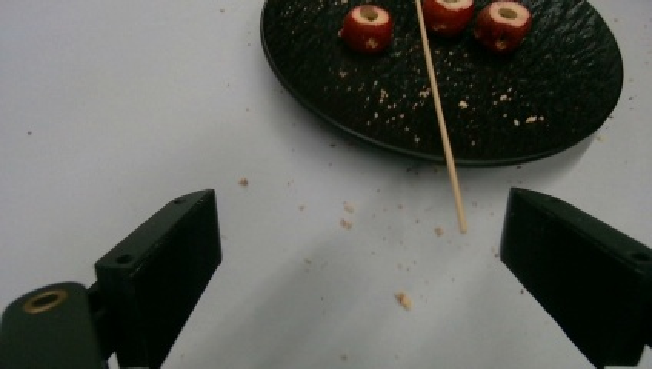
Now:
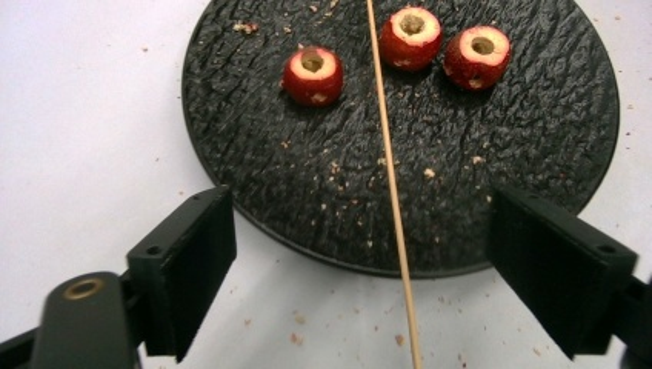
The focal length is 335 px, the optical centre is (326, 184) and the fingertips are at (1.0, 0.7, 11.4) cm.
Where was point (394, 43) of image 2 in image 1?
[435, 8]
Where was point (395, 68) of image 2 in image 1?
[433, 32]
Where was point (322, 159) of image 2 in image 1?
[372, 87]
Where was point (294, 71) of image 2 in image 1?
[354, 18]
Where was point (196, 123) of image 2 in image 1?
[271, 48]
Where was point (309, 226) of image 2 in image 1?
[365, 124]
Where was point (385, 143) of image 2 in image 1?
[429, 79]
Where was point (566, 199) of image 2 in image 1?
[582, 123]
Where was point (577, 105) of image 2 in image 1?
[586, 64]
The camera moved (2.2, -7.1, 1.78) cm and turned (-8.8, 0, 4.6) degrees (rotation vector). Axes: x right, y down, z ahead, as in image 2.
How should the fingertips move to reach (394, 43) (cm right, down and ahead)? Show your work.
Match in image 1: (435, 8)
Lens distortion: small
Corrected for the turn = (435, 8) rotated by (8.8, 0, -4.6) degrees = (428, -73)
Disparity in y = -73 - 43 = -116 px
Pixels from centre = -73 - 184 = -257 px
Depth = (focal length * move down - pixels from centre * move ahead) / disparity = (335 * (-7.1) - (-257) * 1.78) / (-116) = (-2378.5 - (-457.46)) / (-116) = -1921.04 / (-116) = 16.6 cm
Right of the camera = (x - centre x) * depth / focal length = (394 - 326) * 16.6 / 335 = 3.4 cm
Down from the camera = (y - centre y) * depth / focal length = (43 - 184) * 16.6 / 335 = -7.0 cm
Offset = (right, down, depth) - fingertips = (3.4, -7.0, 16.6) - (1.0, 0.7, 11.4) = (2.4, -7.7, 5.2) cm
Would closing now pinch that exact spot? no
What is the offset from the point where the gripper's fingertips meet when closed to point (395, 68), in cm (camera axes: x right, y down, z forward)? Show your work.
Match in image 1: (433, 32)
Lens distortion: small
Corrected for the turn = (433, 32) rotated by (8.8, 0, -4.6) degrees = (427, -44)
Disparity in y = -44 - 68 = -112 px
Pixels from centre = -44 - 184 = -228 px
Depth = (focal length * move down - pixels from centre * move ahead) / disparity = (335 * (-7.1) - (-228) * 1.78) / (-112) = (-2378.5 - (-405.84)) / (-112) = -1972.66 / (-112) = 17.6 cm
Right of the camera = (x - centre x) * depth / focal length = (395 - 326) * 17.6 / 335 = 3.6 cm
Down from the camera = (y - centre y) * depth / focal length = (68 - 184) * 17.6 / 335 = -6.1 cm
Offset = (right, down, depth) - fingertips = (3.6, -6.1, 17.6) - (1.0, 0.7, 11.4) = (2.6, -6.8, 6.2) cm
Would closing now pinch that exact spot? no
